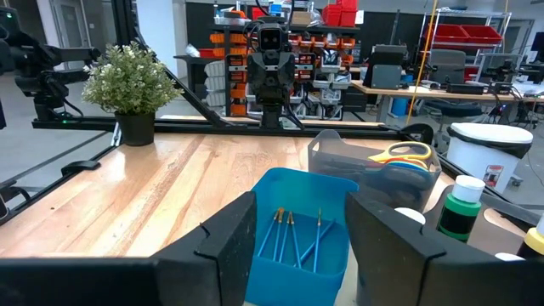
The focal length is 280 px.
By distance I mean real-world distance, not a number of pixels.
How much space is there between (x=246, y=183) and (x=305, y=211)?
0.419ft

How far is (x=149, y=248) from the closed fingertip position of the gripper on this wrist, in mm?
292

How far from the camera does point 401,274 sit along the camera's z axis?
0.220 ft

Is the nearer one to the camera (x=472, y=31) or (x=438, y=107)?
(x=438, y=107)

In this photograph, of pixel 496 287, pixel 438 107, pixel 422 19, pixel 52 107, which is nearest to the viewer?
pixel 496 287

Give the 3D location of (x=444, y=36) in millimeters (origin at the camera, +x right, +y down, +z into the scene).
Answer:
(2698, -1855, 4283)

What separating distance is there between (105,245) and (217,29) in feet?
8.544

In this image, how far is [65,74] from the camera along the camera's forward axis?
737mm

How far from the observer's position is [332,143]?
1.715 feet

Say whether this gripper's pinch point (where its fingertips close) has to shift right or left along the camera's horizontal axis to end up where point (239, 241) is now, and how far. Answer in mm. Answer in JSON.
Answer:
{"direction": "left", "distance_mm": 20}

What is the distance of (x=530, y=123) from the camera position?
351.8 centimetres

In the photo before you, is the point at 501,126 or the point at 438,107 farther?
the point at 438,107

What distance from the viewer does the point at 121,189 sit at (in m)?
0.458

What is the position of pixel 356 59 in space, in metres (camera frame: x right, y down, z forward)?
(0.729, -0.826, 2.388)

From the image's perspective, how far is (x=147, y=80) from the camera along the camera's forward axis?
0.572 m

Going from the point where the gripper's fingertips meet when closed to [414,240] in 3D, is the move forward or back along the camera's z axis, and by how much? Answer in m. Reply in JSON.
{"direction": "back", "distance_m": 0.044}

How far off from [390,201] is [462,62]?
3403 millimetres

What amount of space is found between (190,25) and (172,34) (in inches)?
15.60

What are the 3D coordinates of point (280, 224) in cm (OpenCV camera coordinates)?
(1.1, 10.1, 39.0)

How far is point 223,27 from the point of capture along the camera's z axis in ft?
8.300

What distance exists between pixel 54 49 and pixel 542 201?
3170 millimetres

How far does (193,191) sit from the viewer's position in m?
0.462

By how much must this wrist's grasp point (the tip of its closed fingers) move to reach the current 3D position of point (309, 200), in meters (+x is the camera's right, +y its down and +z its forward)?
(0.047, 0.054, 0.321)

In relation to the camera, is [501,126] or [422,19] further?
[422,19]

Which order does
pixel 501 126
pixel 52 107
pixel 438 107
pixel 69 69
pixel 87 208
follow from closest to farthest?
pixel 87 208 → pixel 52 107 → pixel 69 69 → pixel 501 126 → pixel 438 107

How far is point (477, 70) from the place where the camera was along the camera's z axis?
3481 millimetres

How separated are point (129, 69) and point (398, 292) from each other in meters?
0.626
